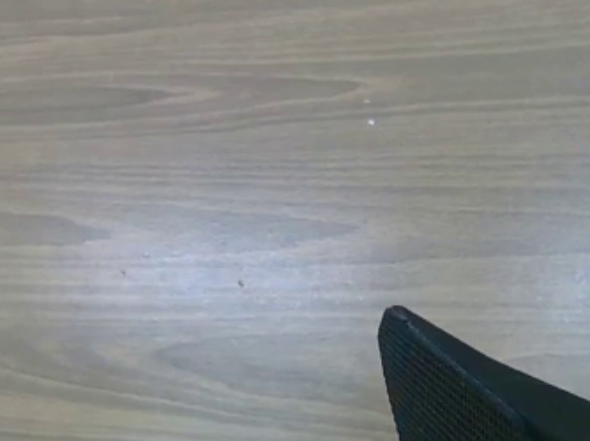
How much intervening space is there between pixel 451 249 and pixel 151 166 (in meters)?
0.164

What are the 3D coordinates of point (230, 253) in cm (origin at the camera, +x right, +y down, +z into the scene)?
(-3.4, 1.7, 35.8)

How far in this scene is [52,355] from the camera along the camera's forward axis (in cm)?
37.6

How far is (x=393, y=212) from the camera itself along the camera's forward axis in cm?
34.1

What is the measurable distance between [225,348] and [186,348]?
0.021 meters

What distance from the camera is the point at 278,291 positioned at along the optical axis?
0.349 m

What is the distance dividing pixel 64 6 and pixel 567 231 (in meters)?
0.309

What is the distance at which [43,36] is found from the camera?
41.4cm

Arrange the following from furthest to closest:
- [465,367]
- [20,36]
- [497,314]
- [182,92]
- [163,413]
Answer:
[20,36] > [182,92] > [163,413] > [497,314] > [465,367]

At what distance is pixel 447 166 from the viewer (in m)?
0.338

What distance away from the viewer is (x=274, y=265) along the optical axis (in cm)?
35.2

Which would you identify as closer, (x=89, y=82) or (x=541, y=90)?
(x=541, y=90)

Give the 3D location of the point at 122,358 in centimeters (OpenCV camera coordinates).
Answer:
(-9.3, 7.5, 36.4)

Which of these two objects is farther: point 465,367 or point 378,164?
point 378,164

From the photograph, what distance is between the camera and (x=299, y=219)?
352mm

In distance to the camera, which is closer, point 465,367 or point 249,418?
point 465,367

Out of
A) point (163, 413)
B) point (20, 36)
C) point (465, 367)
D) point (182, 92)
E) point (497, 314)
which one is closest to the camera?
point (465, 367)

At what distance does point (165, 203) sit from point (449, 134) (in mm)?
150

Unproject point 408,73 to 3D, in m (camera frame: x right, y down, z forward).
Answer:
(0.054, -0.072, 0.351)

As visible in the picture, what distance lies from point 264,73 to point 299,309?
0.415 feet

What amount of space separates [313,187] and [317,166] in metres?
0.011

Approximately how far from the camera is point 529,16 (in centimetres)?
34.1

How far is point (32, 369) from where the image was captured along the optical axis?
0.377m
